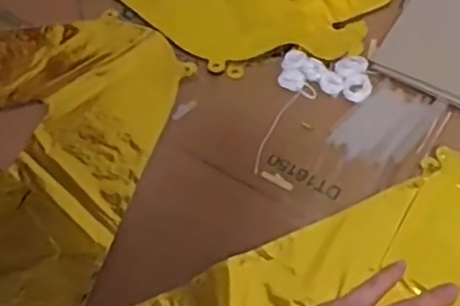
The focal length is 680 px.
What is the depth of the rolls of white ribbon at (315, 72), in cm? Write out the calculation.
Opposite edges: (277, 77), (372, 87)
Physical size ≈ 8.6 cm
Size in pixels = sqrt((372 - 277)^2 + (87 - 77)^2) = 96 px
Distance from the camera = focal length * physical size / size in pixels = 680 * 8.6 / 96 = 60.9 cm
